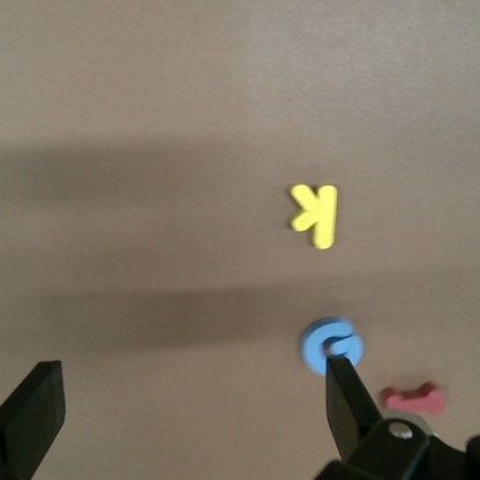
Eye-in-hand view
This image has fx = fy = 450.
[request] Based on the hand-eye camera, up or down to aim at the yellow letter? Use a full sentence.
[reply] To aim directly at the yellow letter, the end effector must shift, in its own camera frame, up.
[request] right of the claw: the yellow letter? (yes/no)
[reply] Yes.
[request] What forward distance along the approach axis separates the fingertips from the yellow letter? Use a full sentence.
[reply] Along where the gripper points, the separation between its tips and the yellow letter is 68 millimeters.
